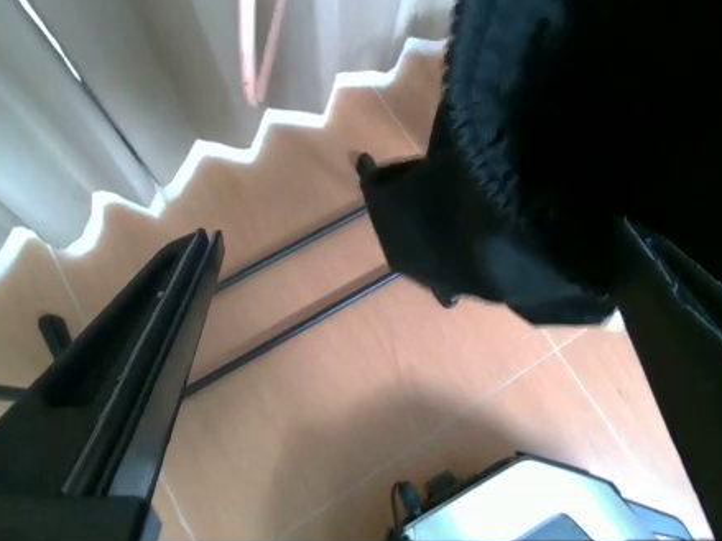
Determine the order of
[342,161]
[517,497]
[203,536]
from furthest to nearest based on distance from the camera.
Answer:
[342,161]
[203,536]
[517,497]

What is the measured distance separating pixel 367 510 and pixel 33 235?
95.2 cm

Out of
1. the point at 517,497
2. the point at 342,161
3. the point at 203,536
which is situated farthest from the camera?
the point at 342,161

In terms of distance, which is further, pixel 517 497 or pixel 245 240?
pixel 245 240

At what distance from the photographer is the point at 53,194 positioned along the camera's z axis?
3.656ft

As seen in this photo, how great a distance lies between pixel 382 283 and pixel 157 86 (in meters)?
0.619

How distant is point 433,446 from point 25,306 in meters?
0.933

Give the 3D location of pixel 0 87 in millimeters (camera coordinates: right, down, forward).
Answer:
(-571, -290, 855)

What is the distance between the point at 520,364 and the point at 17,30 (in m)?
1.080

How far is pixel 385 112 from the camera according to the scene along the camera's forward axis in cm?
136.7

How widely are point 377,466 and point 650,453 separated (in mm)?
594

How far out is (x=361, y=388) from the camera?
3.789 ft

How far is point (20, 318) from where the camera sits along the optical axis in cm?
117.5

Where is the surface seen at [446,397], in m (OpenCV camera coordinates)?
(0.182, 0.272, 1.153)

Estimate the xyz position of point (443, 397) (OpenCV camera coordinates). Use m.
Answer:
(0.175, 0.272, 1.153)

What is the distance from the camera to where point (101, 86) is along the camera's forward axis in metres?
0.923

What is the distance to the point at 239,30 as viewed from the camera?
3.546ft

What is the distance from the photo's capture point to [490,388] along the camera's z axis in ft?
3.808

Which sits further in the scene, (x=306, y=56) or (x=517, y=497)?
(x=306, y=56)

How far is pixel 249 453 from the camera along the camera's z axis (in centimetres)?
111.3

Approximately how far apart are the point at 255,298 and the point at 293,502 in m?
0.435

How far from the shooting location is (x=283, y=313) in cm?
119.9

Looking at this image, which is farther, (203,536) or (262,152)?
(262,152)
